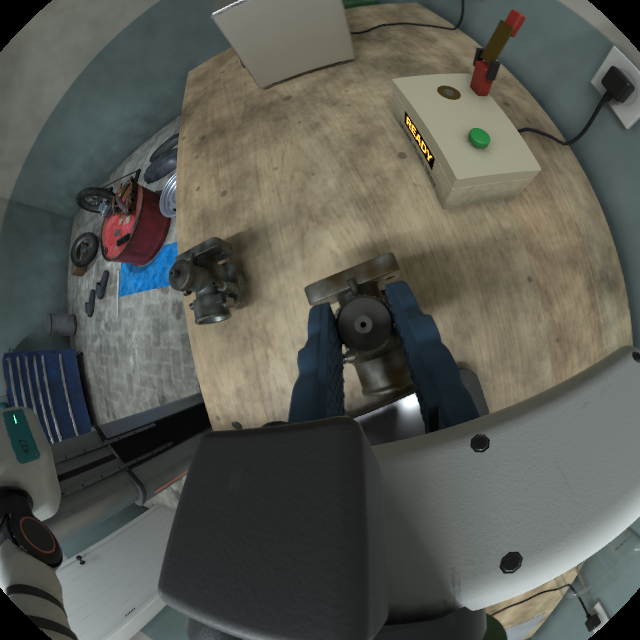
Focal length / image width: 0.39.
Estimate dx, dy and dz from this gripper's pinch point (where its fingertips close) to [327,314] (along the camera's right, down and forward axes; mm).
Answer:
(-5, -1, -16)

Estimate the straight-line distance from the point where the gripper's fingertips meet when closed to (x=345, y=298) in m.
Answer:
0.024

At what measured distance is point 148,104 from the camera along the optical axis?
4.138 ft

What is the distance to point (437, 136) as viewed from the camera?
0.178m

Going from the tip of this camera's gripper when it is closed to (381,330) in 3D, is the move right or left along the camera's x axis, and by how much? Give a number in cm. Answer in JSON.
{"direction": "right", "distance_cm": 2.0}

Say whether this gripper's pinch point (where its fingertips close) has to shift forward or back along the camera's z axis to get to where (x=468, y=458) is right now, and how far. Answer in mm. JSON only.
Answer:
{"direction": "back", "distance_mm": 98}

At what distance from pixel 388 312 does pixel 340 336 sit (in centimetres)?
2.6

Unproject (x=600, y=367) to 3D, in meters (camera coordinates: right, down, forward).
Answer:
(0.071, 0.012, 0.034)

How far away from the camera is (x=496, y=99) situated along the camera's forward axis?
0.211 meters

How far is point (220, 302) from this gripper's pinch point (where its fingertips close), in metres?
0.124

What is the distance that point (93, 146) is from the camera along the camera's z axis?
4.350 ft

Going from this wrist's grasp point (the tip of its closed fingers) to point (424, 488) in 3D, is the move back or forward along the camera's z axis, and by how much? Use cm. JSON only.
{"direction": "back", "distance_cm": 9.9}

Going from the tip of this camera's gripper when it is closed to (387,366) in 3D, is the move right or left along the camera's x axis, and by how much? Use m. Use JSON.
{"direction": "right", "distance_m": 0.031}

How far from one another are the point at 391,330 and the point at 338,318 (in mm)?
27

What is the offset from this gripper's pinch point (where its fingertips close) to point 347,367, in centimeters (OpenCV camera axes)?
(2.0, 5.3, 12.8)

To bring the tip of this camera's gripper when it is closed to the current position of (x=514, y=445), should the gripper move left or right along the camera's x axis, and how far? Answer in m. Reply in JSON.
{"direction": "right", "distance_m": 0.030}

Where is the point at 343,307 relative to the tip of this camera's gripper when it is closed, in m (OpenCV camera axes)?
(0.003, -0.004, -0.013)

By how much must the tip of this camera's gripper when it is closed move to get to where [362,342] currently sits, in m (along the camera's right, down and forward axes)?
(0.012, 0.013, -0.016)

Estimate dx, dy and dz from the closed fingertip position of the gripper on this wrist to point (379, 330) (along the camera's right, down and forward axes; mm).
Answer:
(20, 7, -18)

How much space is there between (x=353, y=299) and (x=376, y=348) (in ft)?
0.087
